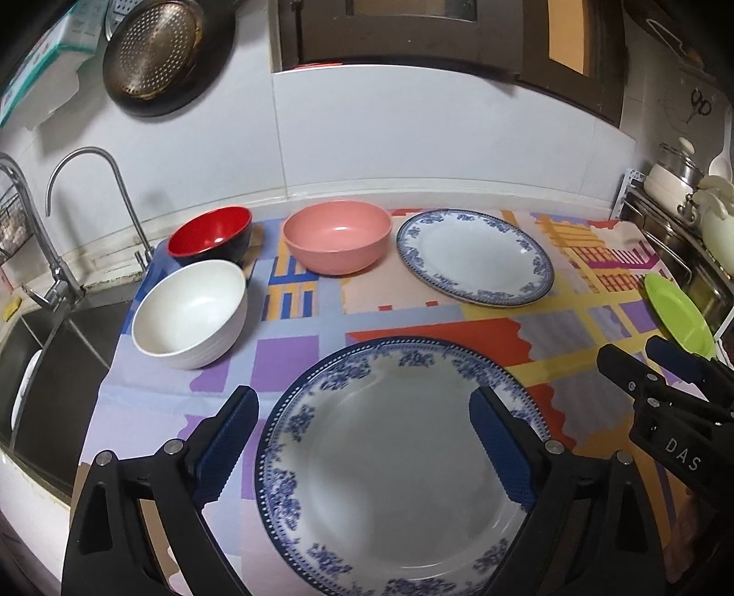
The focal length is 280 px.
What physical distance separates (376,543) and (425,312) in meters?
0.212

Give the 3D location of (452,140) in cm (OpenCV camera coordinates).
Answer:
(13.5, -26.1, 35.7)

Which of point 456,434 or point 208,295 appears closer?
point 456,434

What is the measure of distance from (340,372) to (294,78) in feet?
1.204

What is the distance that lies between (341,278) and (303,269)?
0.172 feet

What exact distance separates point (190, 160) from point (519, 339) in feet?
1.624

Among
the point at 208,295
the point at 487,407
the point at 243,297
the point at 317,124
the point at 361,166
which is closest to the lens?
the point at 487,407

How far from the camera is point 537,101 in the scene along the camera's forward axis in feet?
0.971

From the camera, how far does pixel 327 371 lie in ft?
0.709

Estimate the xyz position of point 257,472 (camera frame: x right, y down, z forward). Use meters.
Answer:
(-0.072, 0.109, 0.157)

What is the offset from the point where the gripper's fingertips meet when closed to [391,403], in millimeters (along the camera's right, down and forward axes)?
(21, 35, 73)

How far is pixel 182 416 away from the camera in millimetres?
195

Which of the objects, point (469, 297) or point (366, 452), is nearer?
point (366, 452)

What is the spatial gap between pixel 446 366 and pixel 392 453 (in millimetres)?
82

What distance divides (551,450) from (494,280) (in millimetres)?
278

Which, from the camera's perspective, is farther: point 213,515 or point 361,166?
point 361,166

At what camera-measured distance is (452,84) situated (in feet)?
0.954

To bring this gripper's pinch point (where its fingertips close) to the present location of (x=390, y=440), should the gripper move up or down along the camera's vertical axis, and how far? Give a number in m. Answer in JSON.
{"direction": "down", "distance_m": 0.057}

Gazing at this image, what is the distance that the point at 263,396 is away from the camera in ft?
0.703

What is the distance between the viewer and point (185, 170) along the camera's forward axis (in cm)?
33.0

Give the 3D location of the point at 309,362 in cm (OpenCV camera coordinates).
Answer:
(-4.7, 4.5, 23.9)

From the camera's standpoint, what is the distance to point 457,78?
28.3 centimetres

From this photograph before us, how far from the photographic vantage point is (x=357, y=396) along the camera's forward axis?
20.8cm

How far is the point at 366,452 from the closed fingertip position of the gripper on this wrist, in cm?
8.0

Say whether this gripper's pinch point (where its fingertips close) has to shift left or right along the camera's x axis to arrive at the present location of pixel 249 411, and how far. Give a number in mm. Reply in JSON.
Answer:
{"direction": "left", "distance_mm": 44}

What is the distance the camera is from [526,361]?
23.0cm

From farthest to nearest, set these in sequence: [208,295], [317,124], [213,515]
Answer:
[317,124]
[208,295]
[213,515]
